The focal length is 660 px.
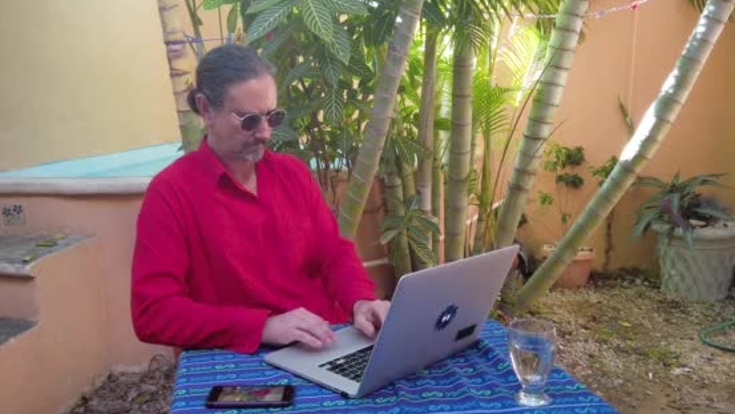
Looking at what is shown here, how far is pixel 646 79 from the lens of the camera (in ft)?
14.0

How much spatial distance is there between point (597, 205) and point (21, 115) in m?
2.84

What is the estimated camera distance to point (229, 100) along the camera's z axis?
1.54 metres

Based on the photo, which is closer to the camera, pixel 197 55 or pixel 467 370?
pixel 467 370

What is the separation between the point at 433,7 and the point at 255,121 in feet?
3.44

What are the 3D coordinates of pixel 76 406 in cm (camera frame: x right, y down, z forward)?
(-120, 82, 270)

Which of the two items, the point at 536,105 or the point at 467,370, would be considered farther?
the point at 536,105

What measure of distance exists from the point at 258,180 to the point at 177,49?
2.73ft

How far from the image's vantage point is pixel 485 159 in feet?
11.2

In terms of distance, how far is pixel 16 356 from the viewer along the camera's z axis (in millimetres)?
2332

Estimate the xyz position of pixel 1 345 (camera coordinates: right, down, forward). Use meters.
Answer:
(-1.26, 0.48, 2.25)

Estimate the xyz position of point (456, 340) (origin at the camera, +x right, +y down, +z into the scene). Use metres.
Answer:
(0.17, 0.25, 1.24)

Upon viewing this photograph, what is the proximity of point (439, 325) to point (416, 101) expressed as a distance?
6.59 ft

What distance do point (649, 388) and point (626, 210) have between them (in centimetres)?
172

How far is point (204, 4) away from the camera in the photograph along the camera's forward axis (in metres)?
2.37

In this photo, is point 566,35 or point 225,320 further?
point 566,35

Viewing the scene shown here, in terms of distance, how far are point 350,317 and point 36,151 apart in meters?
2.45

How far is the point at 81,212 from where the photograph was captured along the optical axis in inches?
112

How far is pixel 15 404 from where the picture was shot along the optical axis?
2332 mm

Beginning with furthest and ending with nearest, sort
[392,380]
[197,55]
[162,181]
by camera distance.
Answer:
[197,55] → [162,181] → [392,380]

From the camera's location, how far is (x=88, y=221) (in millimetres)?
2847

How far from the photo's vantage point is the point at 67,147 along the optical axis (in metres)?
3.58

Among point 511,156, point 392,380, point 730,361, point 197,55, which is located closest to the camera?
point 392,380
